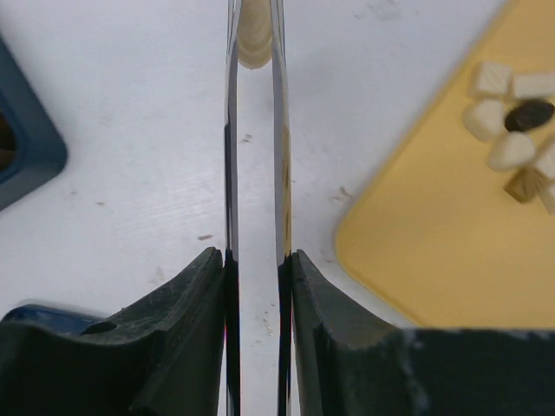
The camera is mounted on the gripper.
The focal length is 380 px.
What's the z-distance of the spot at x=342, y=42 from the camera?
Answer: about 31.9 cm
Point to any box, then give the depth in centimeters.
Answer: x=34, y=143, 27.9 cm
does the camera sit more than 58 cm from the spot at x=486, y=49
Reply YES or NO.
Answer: NO
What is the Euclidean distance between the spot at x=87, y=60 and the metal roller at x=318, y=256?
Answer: not found
